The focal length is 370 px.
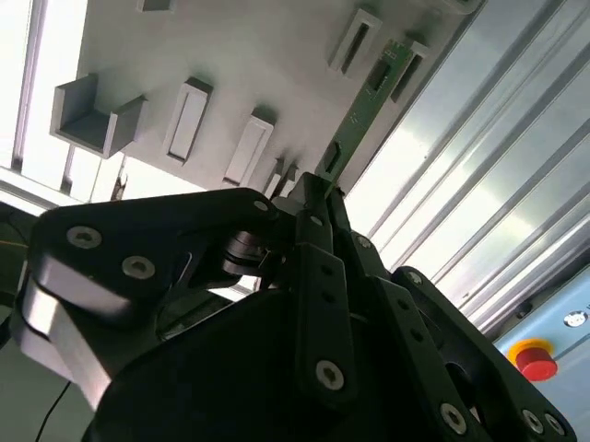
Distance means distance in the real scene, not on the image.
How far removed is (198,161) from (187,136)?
23mm

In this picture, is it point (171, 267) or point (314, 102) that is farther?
point (314, 102)

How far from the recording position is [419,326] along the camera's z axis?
0.294 feet

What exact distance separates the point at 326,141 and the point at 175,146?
107 mm

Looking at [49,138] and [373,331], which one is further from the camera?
[49,138]

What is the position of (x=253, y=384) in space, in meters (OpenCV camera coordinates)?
(-0.007, 0.030, 0.065)

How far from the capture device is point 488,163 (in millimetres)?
268

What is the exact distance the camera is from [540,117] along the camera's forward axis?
249mm

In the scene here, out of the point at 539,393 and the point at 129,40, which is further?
the point at 129,40

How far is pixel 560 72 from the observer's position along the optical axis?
0.767 ft

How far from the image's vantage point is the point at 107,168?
0.946 feet

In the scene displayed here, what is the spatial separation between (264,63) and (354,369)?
8.30 inches

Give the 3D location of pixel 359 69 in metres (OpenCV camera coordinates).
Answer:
(0.042, -0.095, 0.232)

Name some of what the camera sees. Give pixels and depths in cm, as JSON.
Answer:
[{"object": "grey tray", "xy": [231, 55], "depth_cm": 23.2}, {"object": "red button", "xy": [534, 357], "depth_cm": 30.4}]

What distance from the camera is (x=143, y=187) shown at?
295mm

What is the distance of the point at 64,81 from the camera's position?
254 mm

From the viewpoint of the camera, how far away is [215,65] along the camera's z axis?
0.236 m

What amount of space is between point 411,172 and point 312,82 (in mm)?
101
